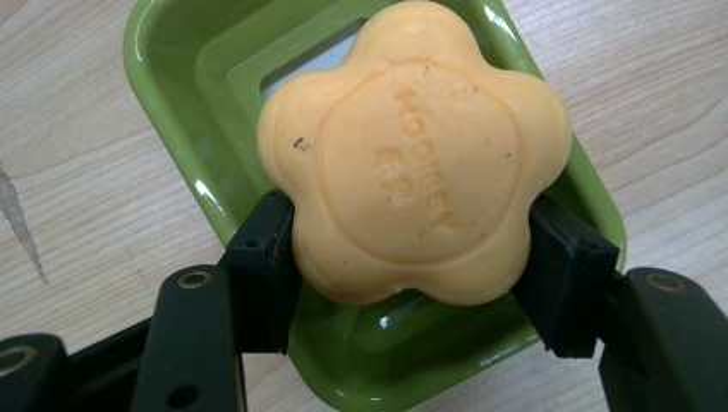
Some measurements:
Query: What is the distance between the spot at x=198, y=194 and the green soap dish at x=196, y=78, measured point to point?
A: 32 mm B: 15 mm C: 46 mm D: 21 mm
Result: C
Query: Which is the more faraway one, the spot at x=582, y=35 or the orange flower-shaped soap at x=416, y=155?
A: the orange flower-shaped soap at x=416, y=155 B: the spot at x=582, y=35
Result: B
Query: From the orange flower-shaped soap at x=416, y=155, how far is the spot at x=64, y=302?
A: 153 mm B: 272 mm
Result: A
Query: Would the spot at x=114, y=352 be farther from the viewpoint than the green soap dish at x=196, y=78?
A: Yes B: No
Result: B
Query: Find the distance between the spot at x=397, y=256 and the spot at x=668, y=47.
A: 60 mm B: 28 mm C: 261 mm D: 125 mm
Result: D
